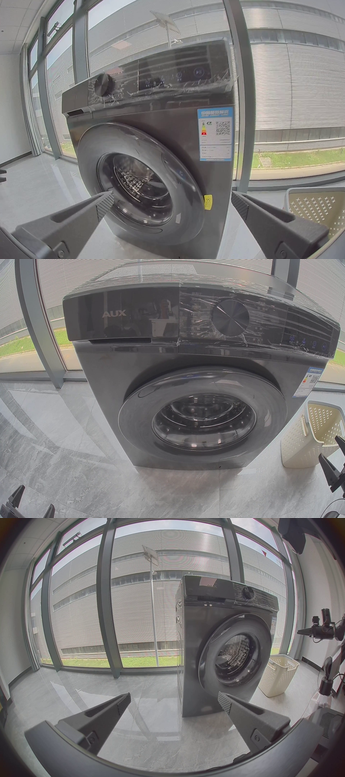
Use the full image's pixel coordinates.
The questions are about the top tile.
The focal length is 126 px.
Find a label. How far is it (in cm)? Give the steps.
Location: (216, 134)
Edge pixels: (198, 134), (233, 134)
Apparent span = 233 − 198 = 35 px
Real span ≈ 6.7 cm
Depth = focal length × real span / apparent span = 126 × 6.7 / 35 = 24.1 cm
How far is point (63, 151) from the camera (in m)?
1.95
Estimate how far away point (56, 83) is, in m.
1.46
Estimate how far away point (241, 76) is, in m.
0.62
